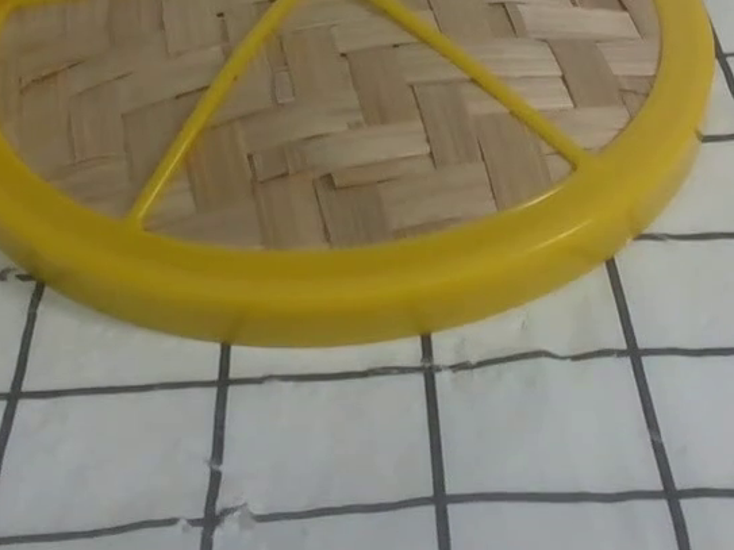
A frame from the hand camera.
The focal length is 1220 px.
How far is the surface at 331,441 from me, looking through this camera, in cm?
27.2
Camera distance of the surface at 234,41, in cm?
33.4
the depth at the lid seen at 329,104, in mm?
315
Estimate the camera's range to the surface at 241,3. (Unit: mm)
344
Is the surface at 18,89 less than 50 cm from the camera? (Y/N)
Y
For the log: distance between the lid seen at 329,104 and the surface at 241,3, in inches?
2.0
